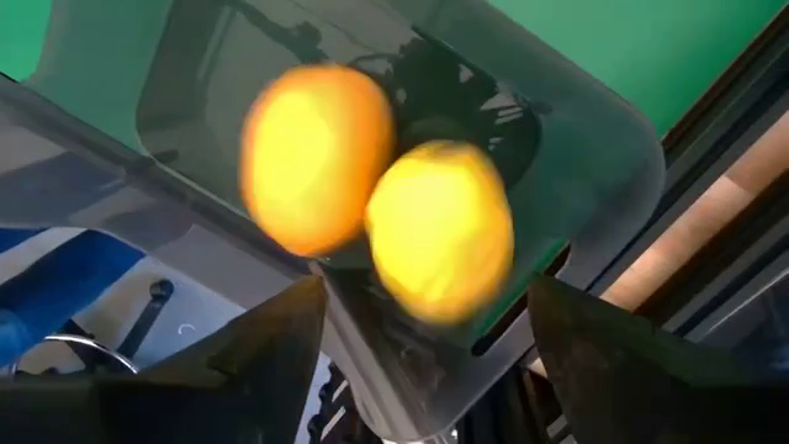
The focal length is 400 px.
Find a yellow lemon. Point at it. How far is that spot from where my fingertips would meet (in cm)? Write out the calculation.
Where the fingertips would meet: at (432, 289), depth ~ 10.9 cm
Yellow lemon: at (439, 217), depth ~ 12.0 cm
Ahead = object depth - fingertip depth = 12.0 - 10.9 = 1.1 cm
Right of the fingertips ~ 0.3 cm
Down from the fingertips ~ -2.0 cm
Straight-line distance = sqrt(ahead**2 + right**2 + down**2) = sqrt(1.1**2 + 0.3**2 + (-2.0)**2) = 2.3 cm
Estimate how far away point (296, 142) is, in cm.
13.0
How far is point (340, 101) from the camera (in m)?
0.131
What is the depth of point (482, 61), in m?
0.174
